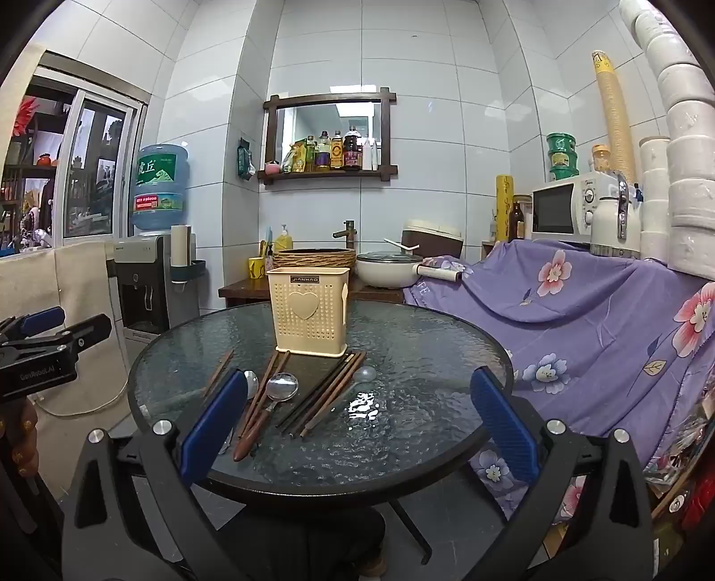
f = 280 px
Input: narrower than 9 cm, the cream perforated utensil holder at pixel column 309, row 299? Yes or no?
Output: No
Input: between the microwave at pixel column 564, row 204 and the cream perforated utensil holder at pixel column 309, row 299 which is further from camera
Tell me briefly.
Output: Probably the microwave.
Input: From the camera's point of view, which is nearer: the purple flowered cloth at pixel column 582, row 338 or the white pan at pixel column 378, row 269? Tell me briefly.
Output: Looks like the purple flowered cloth.
